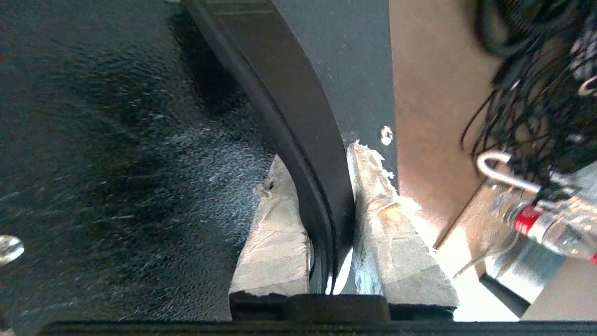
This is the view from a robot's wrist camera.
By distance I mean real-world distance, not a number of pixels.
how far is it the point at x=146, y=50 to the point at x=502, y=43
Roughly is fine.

60cm

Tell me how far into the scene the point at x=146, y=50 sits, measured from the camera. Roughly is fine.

18cm

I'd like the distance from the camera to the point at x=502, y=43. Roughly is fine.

53cm

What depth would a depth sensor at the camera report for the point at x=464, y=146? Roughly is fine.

61cm

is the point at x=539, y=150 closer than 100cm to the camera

yes

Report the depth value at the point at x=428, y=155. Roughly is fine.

58cm

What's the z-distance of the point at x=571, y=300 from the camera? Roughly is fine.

70cm

